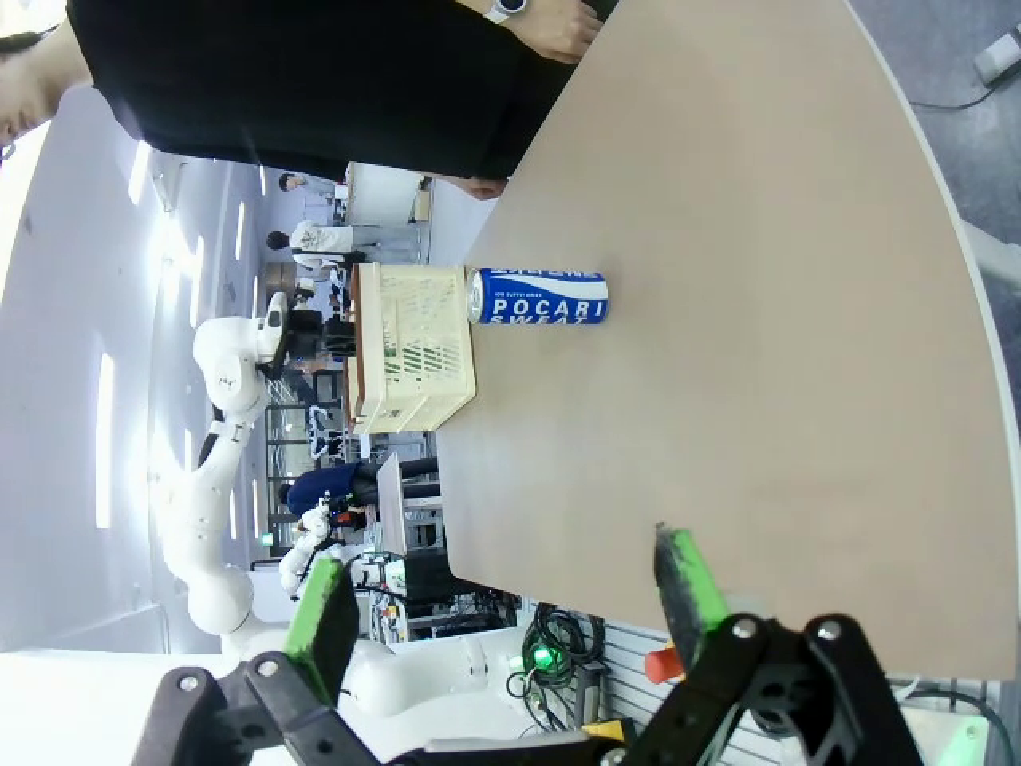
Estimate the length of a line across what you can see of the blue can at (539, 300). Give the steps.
True span ~ 4.8 cm
Opposite edges: (539, 272), (539, 324)
Apparent span = 324 - 272 = 52 px
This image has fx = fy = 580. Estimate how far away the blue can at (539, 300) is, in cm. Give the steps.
Depth = focal length * true span / apparent span = 580 * 4.8 / 52 = 53.5 cm
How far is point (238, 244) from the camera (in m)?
5.380
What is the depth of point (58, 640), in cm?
201.3
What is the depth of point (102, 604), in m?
2.653
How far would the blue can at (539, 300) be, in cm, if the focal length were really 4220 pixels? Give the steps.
Depth = focal length * true span / apparent span = 4220 * 4.8 / 52 = 389.5 cm
